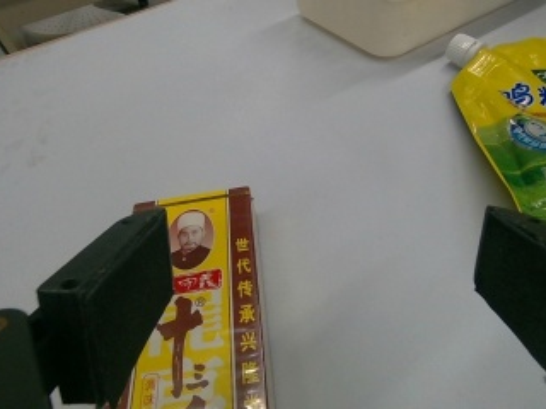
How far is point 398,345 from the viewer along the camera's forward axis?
151 millimetres

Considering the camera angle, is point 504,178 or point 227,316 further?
point 504,178

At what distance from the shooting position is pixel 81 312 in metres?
0.062

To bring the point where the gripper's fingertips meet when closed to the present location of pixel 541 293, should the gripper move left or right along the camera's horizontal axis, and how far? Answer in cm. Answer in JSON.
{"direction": "right", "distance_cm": 3.9}

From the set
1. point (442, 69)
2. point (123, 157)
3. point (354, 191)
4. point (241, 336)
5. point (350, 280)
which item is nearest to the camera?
point (241, 336)

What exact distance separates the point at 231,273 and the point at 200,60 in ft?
0.749

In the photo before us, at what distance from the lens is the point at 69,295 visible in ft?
0.202

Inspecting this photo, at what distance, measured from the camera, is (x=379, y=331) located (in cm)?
15.6

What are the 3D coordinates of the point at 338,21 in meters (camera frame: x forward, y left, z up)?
(0.298, -0.053, 0.149)

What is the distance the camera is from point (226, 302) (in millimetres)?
147

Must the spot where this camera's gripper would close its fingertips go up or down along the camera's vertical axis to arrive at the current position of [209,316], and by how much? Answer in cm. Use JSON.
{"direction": "down", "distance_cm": 3.6}

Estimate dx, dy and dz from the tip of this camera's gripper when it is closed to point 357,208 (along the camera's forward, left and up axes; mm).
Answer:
(85, -32, 5)

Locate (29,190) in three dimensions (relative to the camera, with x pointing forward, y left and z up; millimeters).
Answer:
(238, 154, 9)

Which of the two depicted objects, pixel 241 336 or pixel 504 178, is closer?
pixel 241 336

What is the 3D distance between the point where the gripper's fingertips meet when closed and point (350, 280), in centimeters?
6.9

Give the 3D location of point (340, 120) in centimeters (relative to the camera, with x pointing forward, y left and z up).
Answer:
(24.8, -4.5, 5.7)

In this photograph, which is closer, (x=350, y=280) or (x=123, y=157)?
(x=350, y=280)

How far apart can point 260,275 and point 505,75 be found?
210mm

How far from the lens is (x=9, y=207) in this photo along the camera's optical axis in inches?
9.06

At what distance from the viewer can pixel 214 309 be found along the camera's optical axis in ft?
0.479

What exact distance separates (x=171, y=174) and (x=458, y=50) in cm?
21.8

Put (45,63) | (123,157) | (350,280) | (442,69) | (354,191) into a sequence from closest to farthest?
(350,280), (354,191), (123,157), (442,69), (45,63)

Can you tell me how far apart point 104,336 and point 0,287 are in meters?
0.167

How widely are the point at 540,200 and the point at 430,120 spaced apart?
0.094 meters

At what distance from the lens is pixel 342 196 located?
0.205 metres

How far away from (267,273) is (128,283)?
110 millimetres

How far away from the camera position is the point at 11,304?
0.185 m
